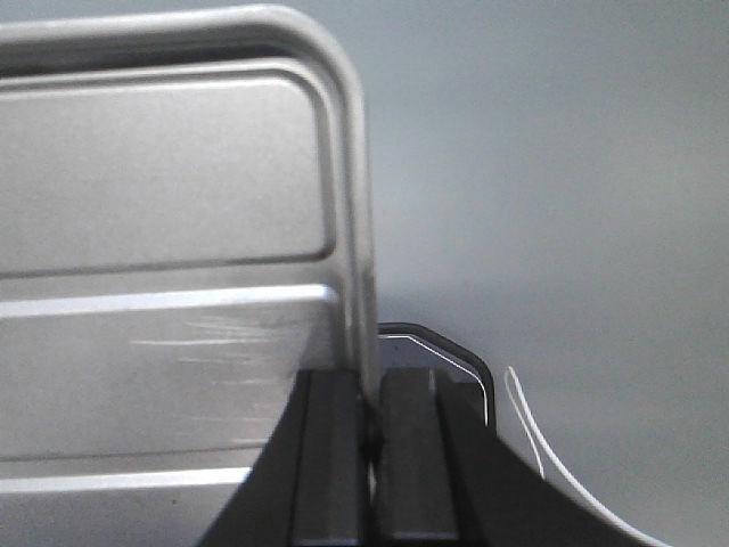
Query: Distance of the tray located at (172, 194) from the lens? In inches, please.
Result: 4.7
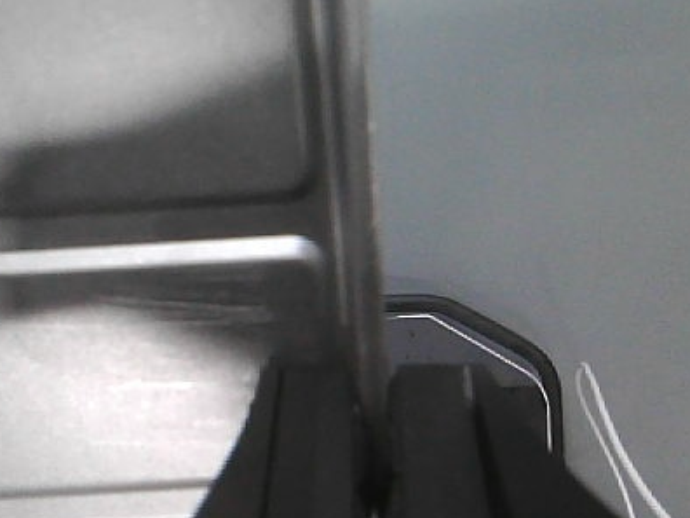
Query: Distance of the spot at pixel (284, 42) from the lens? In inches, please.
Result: 5.0
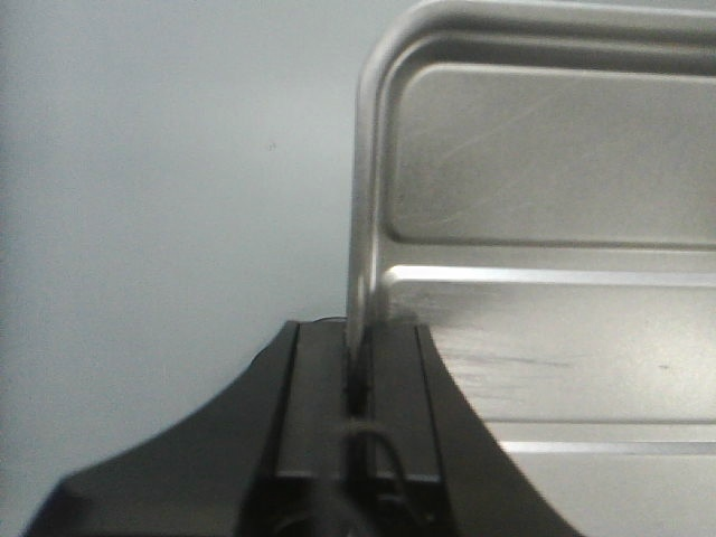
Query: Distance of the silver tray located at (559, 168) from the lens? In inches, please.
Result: 5.6
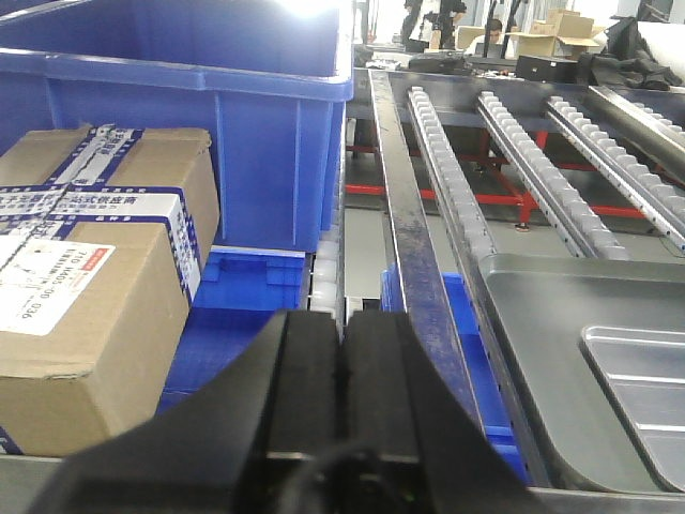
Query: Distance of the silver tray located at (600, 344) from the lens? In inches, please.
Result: 16.5
